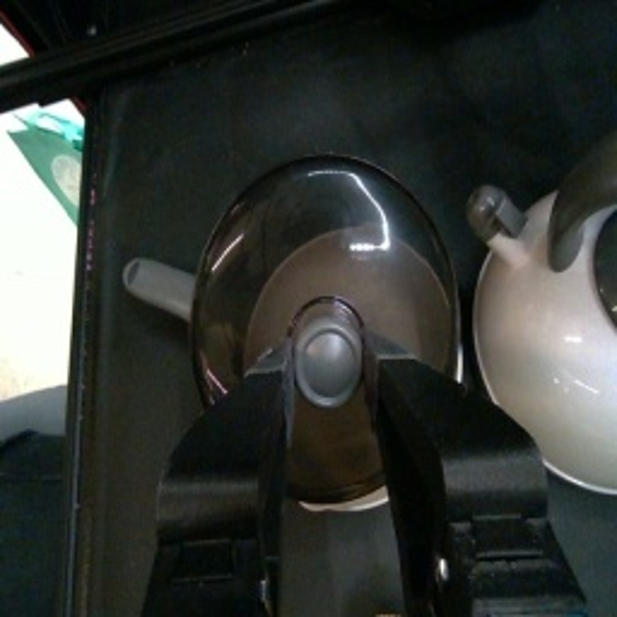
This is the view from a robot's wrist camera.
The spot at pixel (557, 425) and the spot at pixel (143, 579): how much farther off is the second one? Roughly 0.041 m.
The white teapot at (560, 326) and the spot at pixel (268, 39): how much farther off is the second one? Roughly 0.171 m.
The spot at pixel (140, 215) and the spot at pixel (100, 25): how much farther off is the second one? Roughly 0.074 m.
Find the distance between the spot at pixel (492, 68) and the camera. I'd estimate 0.299 m.
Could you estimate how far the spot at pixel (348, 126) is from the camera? 0.301 m from the camera.
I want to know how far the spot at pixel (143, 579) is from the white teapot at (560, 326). Just about 0.249 m.
